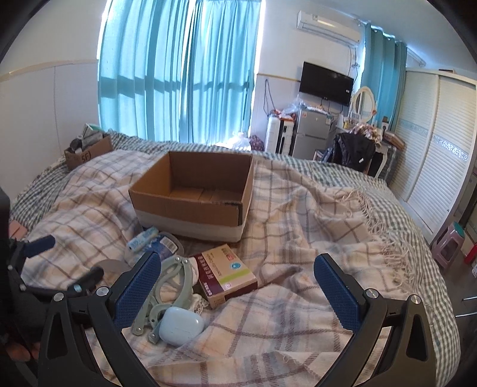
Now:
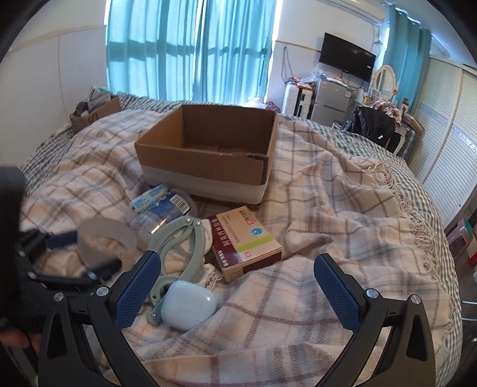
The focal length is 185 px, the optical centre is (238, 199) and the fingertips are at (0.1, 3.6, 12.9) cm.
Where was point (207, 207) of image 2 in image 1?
[193, 246]
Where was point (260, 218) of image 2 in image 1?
[240, 254]
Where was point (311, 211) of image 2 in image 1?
[285, 245]
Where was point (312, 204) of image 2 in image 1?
[286, 239]
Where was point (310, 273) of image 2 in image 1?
[281, 297]
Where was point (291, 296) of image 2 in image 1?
[264, 316]
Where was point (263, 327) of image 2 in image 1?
[242, 342]
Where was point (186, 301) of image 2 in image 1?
[179, 323]
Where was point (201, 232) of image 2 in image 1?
[189, 268]
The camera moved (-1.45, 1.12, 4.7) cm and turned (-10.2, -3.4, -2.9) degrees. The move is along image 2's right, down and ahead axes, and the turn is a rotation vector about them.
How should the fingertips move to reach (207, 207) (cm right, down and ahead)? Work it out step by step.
Same point in image 1: (193, 246)
Lens distortion: small
Without the rotation = (193, 246) rotated by (10.2, 3.4, 2.9) degrees = (204, 210)
Shift in x = 204 - 207 = -3 px, too small to triangulate
Depth by eye: about 31.3 cm
Right of the camera: about -5.4 cm
Down from the camera: about 1.3 cm
From the fingertips = (right, down, depth) - fingertips = (-5.4, 1.3, 31.3) - (0.1, 3.6, 12.9) = (-5.5, -2.3, 18.4) cm
Between the fingers? no
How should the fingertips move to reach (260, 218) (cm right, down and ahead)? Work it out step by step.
Same point in image 1: (240, 254)
Lens distortion: small
Without the rotation = (240, 254) rotated by (10.2, 3.4, 2.9) degrees = (249, 220)
Shift in x = 249 - 260 = -11 px
Pixels from centre = 249 - 238 = 11 px
Depth = (focal length * move right - pixels from centre * move ahead) / shift = (185 * (-1.45) - 11 * 4.7) / (-11) = (-268.25 - 51.7) / (-11) = -319.95 / (-11) = 29.1 cm
Right of the camera = (x - centre x) * depth / focal length = (260 - 238) * 29.1 / 185 = 3.5 cm
Down from the camera = (y - centre y) * depth / focal length = (218 - 199) * 29.1 / 185 = 3.0 cm
From the fingertips = (right, down, depth) - fingertips = (3.5, 3.0, 29.1) - (0.1, 3.6, 12.9) = (3.4, -0.6, 16.2) cm
Between the fingers? no
